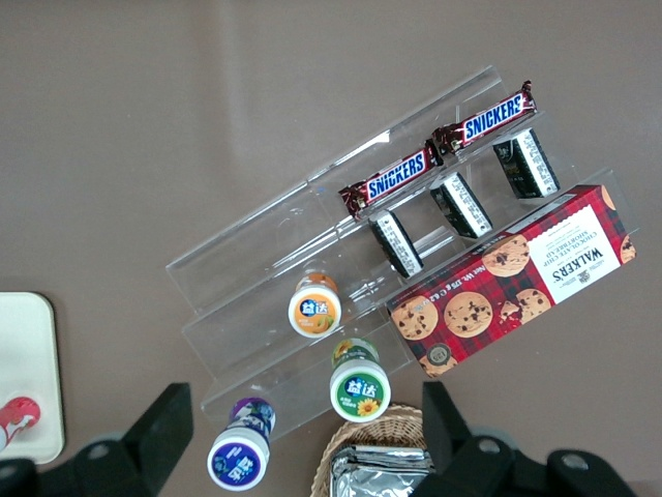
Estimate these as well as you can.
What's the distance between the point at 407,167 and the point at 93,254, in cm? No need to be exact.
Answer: Around 44 cm.
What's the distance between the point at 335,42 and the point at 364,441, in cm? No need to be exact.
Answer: Around 56 cm.
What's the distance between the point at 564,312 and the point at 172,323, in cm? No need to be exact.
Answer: Around 56 cm.
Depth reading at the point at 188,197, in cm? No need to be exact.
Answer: The camera is 56 cm from the point at 188,197.
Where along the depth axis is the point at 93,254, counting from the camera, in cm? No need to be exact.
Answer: The point at 93,254 sits about 57 cm away.
